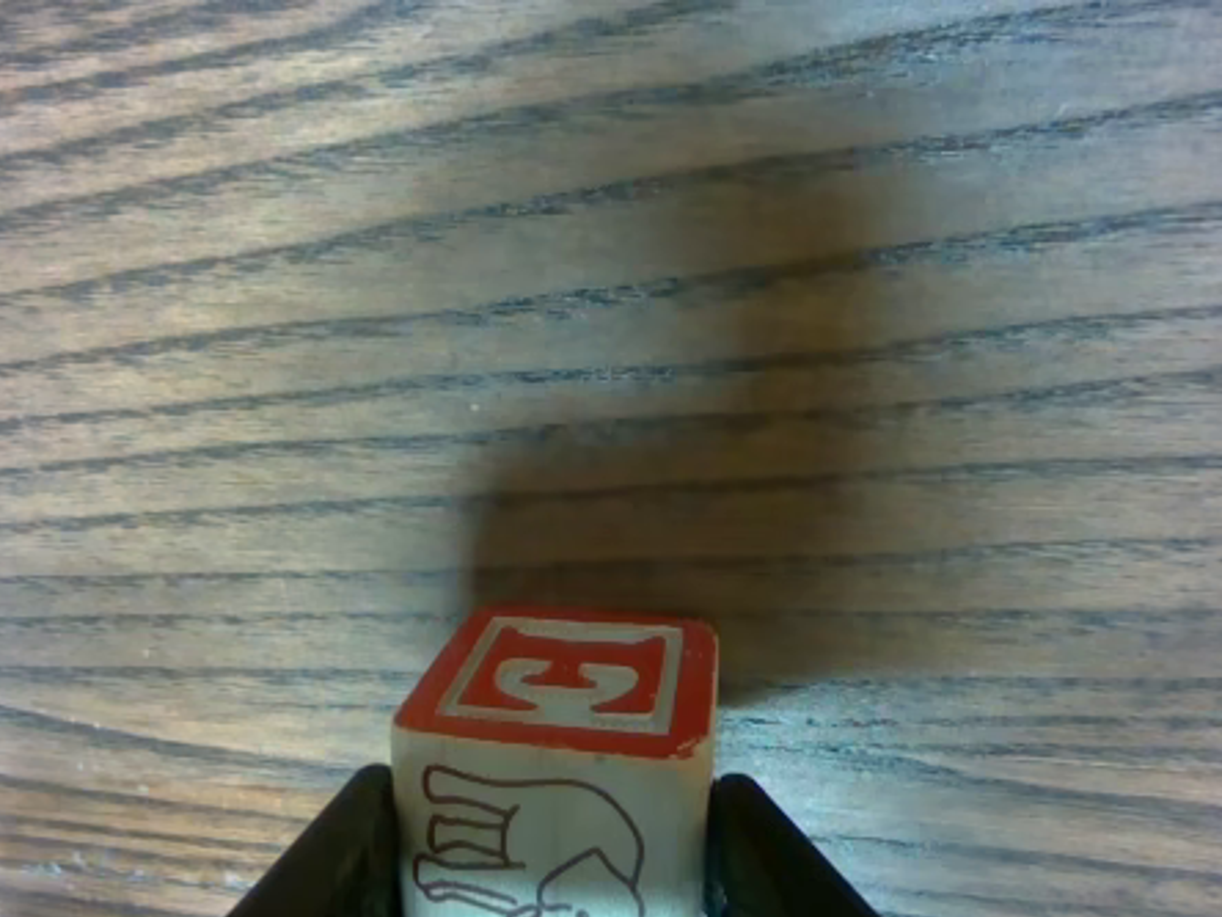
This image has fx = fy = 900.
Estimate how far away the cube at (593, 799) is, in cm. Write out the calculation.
Actual size ≈ 2.8 cm
Endpoints: (397, 799), (705, 799)
Apparent size = 705 - 397 = 308 px
Distance from the camera = focal length × actual size / apparent size = 900 × 2.8 / 308 = 8.2 cm
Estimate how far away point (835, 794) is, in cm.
11.0
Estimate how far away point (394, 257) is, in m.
0.099
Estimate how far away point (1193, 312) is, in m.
0.087
